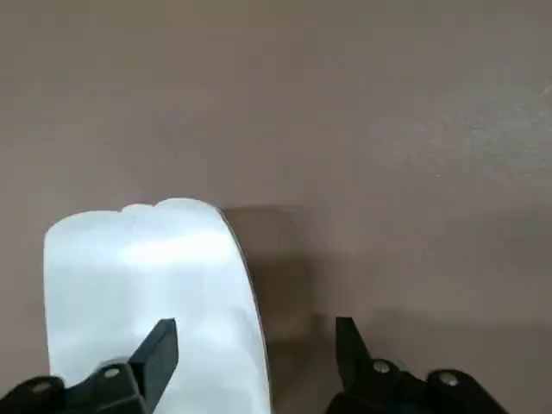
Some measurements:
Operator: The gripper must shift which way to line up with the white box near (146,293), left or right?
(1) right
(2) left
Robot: (2) left
